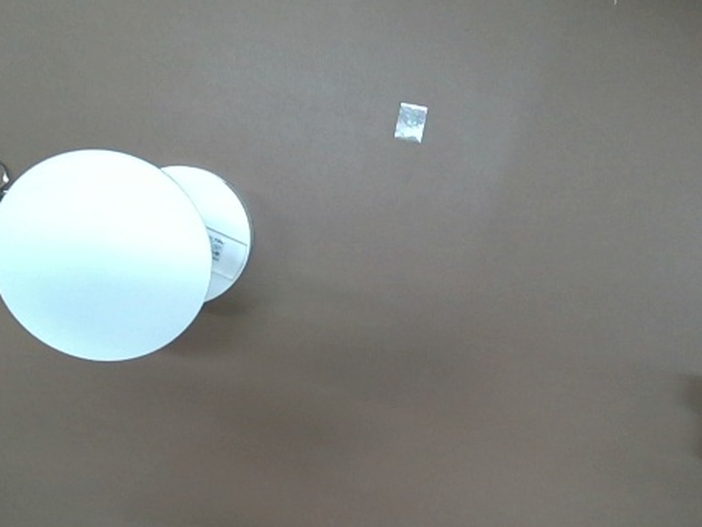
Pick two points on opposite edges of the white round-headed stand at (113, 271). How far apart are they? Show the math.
True span ≈ 11.5 cm
Opposite edges: (96, 360), (136, 159)
Span in the image = √((136 - 96)² + (360 - 159)²) = 205 px
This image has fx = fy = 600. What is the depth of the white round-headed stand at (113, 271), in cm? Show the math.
Depth = focal length × true span / span in the image = 600 × 11.5 / 205 = 33.7 cm
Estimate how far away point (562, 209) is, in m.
0.538
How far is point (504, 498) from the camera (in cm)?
60.9
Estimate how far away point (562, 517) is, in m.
0.616
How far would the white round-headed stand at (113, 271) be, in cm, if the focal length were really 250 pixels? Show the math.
Depth = focal length × true span / span in the image = 250 × 11.5 / 205 = 14.0 cm
